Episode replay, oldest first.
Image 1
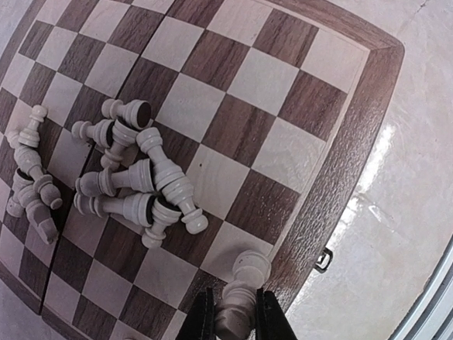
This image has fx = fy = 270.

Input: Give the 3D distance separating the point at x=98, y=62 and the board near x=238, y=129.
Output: 4.0 in.
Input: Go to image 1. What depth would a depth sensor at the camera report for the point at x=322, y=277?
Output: 6.3 in.
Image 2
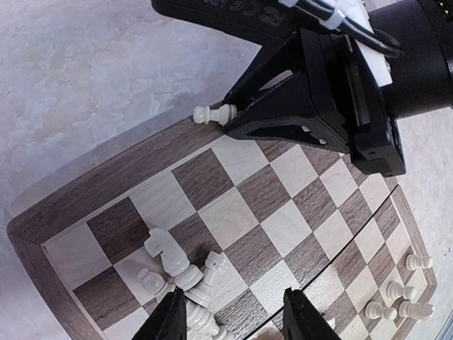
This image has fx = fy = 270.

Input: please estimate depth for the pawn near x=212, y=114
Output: 6.9 in.
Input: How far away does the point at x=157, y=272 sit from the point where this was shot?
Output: 5.9 in.
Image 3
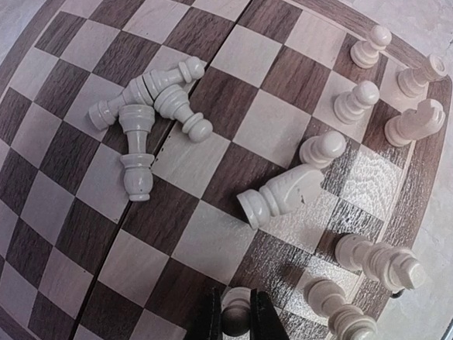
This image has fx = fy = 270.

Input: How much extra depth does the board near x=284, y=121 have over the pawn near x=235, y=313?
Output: 2.0 in.
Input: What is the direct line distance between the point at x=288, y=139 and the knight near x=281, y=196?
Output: 1.3 in.
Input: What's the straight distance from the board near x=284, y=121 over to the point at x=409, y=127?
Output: 2.4 in.
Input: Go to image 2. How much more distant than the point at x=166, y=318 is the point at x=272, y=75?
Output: 3.3 in.
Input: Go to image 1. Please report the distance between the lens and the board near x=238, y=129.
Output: 5.6 in.
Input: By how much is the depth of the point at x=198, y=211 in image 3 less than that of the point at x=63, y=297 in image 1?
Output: 1.1 in.
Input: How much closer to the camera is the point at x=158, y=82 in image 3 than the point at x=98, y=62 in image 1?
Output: 1.4 in.
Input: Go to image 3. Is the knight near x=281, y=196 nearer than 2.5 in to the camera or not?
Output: No.
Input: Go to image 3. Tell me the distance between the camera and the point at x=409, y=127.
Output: 4.3 in.
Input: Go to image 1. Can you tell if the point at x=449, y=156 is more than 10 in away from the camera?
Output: No.
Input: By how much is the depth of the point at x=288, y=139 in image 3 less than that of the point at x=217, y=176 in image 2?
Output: 1.9 in.
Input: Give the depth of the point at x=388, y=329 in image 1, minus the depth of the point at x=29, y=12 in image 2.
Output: -1.0 in.
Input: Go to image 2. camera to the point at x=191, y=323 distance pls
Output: 5.4 in.
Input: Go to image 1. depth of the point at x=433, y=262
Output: 5.9 in.
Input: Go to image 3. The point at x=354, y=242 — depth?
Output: 4.4 in.
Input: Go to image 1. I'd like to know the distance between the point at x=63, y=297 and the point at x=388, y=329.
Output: 9.1 in.
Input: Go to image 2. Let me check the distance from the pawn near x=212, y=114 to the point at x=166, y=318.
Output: 5.1 in.
